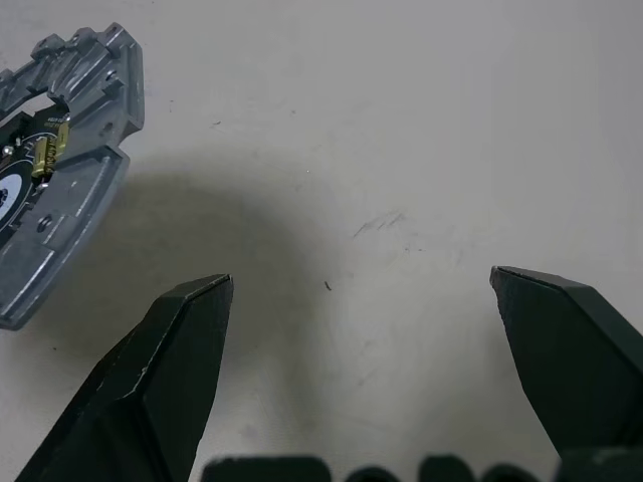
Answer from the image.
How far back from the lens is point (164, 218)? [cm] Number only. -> 15.9
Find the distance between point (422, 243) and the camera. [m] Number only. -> 0.176
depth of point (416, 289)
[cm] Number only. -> 16.5
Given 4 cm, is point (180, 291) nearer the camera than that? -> No.
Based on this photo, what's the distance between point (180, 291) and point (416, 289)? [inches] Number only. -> 4.2
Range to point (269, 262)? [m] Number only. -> 0.159
